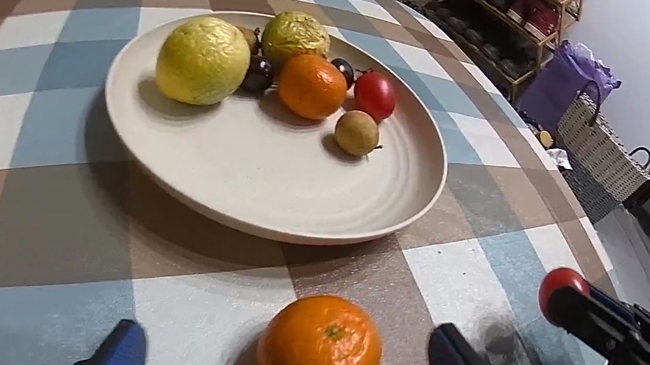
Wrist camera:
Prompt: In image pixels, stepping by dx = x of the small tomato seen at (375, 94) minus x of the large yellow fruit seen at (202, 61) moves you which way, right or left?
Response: right

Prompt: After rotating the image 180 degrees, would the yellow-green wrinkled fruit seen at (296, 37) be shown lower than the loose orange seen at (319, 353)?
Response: yes

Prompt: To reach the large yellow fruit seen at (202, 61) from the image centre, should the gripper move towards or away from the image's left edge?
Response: towards

